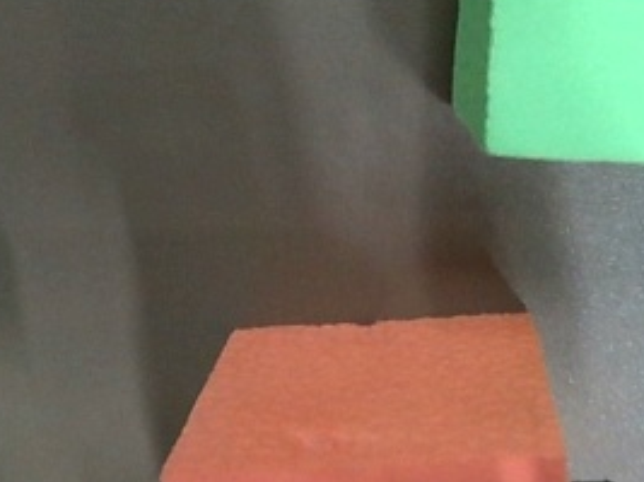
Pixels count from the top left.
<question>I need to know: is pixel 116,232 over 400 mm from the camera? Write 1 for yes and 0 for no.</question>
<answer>0</answer>
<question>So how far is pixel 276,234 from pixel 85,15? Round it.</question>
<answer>~6 cm.</answer>
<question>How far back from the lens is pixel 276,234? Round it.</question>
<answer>~18 cm.</answer>
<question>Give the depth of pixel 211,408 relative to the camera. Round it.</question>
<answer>~16 cm.</answer>
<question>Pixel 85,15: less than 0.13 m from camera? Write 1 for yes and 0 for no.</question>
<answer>0</answer>
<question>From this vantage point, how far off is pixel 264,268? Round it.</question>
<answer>~18 cm.</answer>
